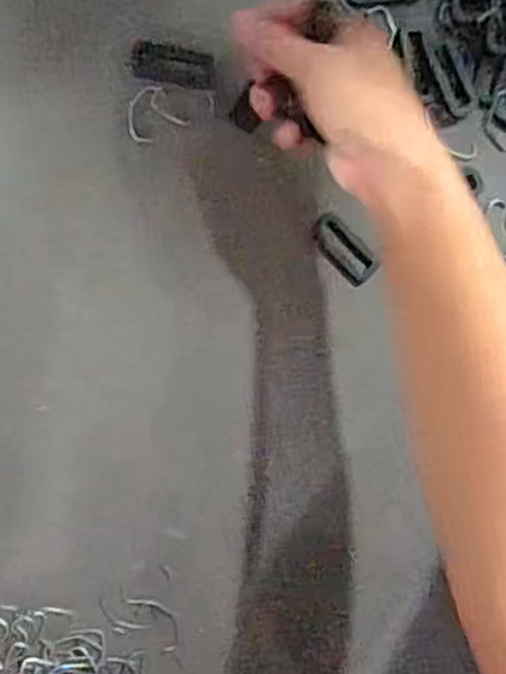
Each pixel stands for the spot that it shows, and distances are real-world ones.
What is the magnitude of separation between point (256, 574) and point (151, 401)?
12.6 centimetres

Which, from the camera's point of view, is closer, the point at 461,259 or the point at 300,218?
the point at 461,259

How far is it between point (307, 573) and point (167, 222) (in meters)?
0.238

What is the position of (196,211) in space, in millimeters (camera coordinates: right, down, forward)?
(-36, -77, 461)

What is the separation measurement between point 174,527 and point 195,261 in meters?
0.165

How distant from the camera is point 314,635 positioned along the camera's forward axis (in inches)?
18.53

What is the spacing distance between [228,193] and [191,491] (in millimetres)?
186

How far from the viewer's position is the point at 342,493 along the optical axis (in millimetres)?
477

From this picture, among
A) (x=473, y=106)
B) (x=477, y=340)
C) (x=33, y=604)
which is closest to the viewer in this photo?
(x=477, y=340)

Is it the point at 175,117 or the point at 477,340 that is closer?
the point at 477,340

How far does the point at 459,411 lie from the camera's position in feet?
1.063

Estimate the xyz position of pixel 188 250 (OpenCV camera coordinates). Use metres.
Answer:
(-0.041, -0.053, 0.462)

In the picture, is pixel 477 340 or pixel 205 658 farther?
pixel 205 658

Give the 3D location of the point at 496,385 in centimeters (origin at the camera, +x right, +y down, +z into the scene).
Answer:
(10.1, 2.1, 31.8)

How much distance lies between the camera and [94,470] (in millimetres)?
452

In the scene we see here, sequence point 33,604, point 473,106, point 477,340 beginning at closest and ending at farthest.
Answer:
point 477,340, point 33,604, point 473,106

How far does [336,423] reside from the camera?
0.479m

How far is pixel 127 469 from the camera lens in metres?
0.455

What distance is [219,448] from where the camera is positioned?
0.461m

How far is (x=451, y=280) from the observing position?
33.6 cm

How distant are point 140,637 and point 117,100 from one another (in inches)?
12.83

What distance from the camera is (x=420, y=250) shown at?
0.344 m
